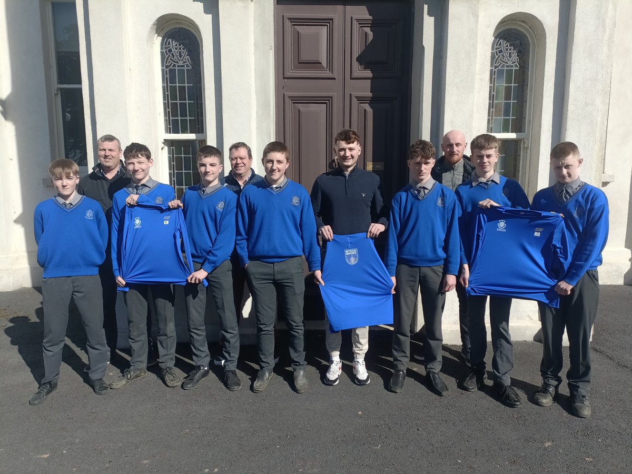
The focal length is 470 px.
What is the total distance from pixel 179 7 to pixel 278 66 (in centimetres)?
121

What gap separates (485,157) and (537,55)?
218cm

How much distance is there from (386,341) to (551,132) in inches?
115

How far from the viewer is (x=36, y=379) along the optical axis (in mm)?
4285

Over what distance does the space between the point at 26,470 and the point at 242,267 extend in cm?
219

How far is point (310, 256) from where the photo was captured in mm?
4066

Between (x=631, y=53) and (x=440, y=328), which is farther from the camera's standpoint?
(x=631, y=53)

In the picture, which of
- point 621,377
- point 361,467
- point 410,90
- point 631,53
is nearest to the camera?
point 361,467

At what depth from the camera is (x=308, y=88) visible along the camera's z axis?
18.0 ft

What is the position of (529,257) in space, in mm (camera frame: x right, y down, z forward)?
(1720, 168, 3762)

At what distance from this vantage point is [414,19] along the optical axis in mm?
5176

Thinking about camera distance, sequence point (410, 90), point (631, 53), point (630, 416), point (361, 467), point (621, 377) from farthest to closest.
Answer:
point (631, 53), point (410, 90), point (621, 377), point (630, 416), point (361, 467)

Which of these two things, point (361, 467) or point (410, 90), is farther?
point (410, 90)

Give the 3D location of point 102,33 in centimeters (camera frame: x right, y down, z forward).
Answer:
(-225, -214, 491)

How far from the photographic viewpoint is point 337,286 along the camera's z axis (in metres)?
4.11

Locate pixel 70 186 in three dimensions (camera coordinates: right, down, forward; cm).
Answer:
(-206, -43, 391)

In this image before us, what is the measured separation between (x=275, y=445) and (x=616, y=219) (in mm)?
6985

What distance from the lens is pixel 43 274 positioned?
389cm

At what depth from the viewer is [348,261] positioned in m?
4.09

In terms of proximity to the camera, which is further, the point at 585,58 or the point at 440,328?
the point at 585,58

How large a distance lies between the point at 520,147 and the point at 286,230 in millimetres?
3212

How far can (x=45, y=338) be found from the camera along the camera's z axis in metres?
3.96

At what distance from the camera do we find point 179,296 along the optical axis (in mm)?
5270
